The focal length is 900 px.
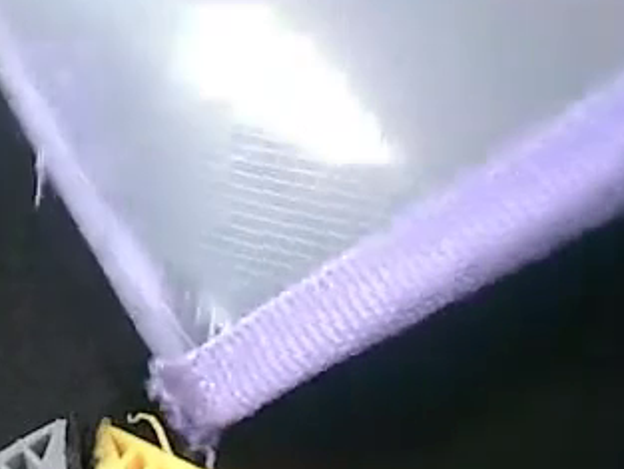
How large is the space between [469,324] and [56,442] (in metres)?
0.062

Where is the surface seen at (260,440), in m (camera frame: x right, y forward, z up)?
(-0.008, 0.135, -0.031)

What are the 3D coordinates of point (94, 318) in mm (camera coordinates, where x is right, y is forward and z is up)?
(-33, 137, -13)

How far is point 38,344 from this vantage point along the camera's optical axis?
5.36 inches

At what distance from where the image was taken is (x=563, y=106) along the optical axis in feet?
0.463

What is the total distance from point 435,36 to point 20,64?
0.065 metres

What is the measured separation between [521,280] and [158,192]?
5.5 centimetres

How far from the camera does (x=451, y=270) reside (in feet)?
0.367

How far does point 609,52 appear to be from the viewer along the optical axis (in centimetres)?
14.2

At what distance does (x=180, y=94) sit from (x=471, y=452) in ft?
0.227

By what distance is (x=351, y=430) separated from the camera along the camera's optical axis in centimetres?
13.5

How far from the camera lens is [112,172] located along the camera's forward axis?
0.458ft

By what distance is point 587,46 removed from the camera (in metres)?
0.142

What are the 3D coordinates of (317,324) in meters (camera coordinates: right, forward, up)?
(0.001, 0.115, -0.011)

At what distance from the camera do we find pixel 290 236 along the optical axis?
138 millimetres

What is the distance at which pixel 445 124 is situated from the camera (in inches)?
5.54

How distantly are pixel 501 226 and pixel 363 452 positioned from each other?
4.3 centimetres
